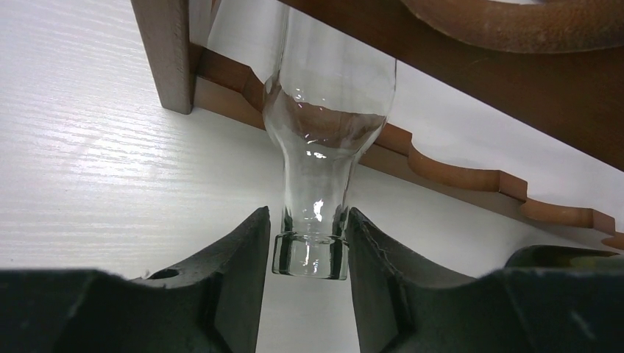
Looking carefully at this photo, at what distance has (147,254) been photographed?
163 millimetres

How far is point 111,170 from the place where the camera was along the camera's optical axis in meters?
0.161

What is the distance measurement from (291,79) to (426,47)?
2.79 inches

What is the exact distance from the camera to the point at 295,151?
137 millimetres

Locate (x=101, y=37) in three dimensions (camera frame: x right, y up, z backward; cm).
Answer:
(-10.9, 7.4, -16.5)

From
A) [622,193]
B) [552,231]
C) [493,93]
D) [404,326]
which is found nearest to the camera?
[404,326]

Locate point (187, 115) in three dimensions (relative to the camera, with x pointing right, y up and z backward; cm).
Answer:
(-6.9, 3.4, -17.7)

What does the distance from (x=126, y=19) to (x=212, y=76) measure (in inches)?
2.90

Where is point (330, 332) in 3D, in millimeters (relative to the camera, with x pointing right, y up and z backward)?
(12, -95, -195)

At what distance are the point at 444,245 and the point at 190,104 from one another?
0.639 feet

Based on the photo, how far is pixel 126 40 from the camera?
169 millimetres

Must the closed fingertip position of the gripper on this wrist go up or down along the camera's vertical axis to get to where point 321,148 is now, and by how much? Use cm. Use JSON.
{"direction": "up", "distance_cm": 2.9}

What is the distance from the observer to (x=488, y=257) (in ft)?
0.807

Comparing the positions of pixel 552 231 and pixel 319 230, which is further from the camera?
pixel 552 231

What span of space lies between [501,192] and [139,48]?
0.231 m

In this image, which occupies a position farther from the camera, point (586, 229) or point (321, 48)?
point (586, 229)

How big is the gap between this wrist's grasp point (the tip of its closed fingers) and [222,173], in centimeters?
6.0

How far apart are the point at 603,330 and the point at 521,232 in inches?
10.77

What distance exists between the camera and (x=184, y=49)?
0.105 meters

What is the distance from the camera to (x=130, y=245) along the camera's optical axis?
6.34 inches

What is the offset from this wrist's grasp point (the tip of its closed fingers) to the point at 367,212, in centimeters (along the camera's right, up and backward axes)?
(3.9, -0.7, -6.2)

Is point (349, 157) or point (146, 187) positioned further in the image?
point (146, 187)

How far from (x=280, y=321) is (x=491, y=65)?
16.5 cm

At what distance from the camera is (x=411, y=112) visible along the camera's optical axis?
232 millimetres

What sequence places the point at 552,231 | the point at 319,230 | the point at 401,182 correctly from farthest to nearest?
the point at 552,231 → the point at 401,182 → the point at 319,230

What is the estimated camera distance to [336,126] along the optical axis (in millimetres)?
138

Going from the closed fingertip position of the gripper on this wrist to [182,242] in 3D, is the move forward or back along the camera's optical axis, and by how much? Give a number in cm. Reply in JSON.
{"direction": "forward", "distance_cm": 2.0}
